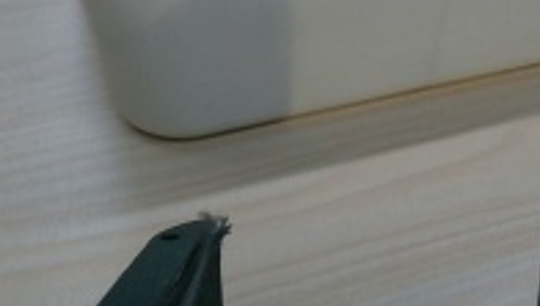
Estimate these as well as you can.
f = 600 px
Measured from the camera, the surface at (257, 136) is 21.3 centimeters away.
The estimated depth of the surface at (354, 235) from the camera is 17.6 centimeters.
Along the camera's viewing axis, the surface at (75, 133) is 21.5 centimeters out.
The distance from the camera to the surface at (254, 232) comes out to 17.8 centimeters.
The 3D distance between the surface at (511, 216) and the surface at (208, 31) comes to 11.0 centimeters.
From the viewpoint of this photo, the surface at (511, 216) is 18.2 centimeters away.
